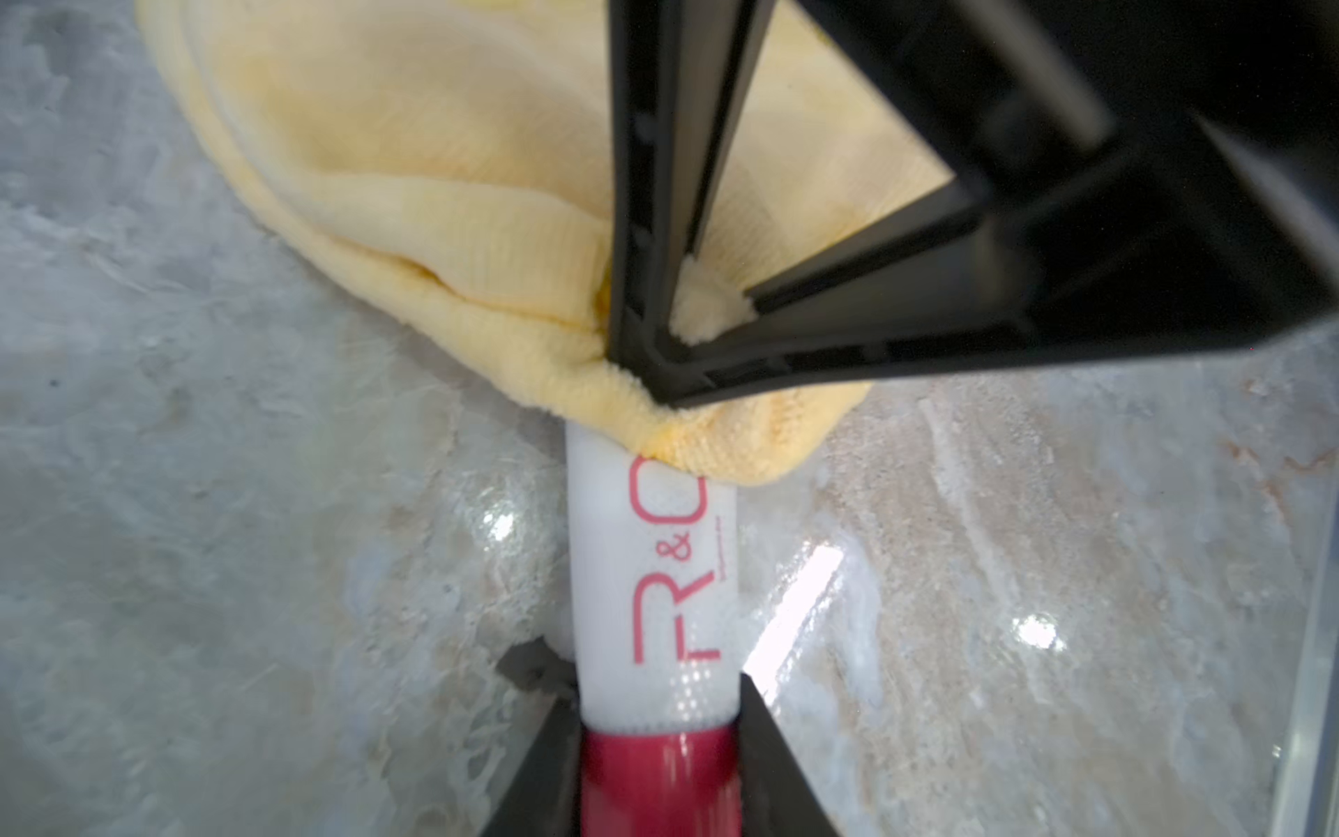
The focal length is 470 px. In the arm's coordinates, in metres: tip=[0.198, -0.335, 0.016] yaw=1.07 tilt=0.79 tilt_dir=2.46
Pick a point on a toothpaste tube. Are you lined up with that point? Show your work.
Toothpaste tube: pixel (653, 580)
Spot straight below the gripper: (662, 686)
Offset right in the image ≈ -0.005 m
Offset up in the image ≈ 0.019 m
Image right, in the arm's axes = (cos(yaw), sin(yaw)) = (cos(1.07), sin(1.07)) = (0.480, 0.877)
Image up, in the arm's axes = (-sin(yaw), cos(yaw)) = (-0.877, 0.480)
Move = offset right · image right + offset up · image up = -0.005 · (0.480, 0.877) + 0.019 · (-0.877, 0.480) = (-0.019, 0.005) m
New position = tip + move = (0.198, -0.335) + (-0.019, 0.005) = (0.179, -0.330) m
Length of the move = √((-0.019)² + 0.005²) = 0.01965 m
Lined up (within 0.02 m)? 0.01965 < 0.02, so yes
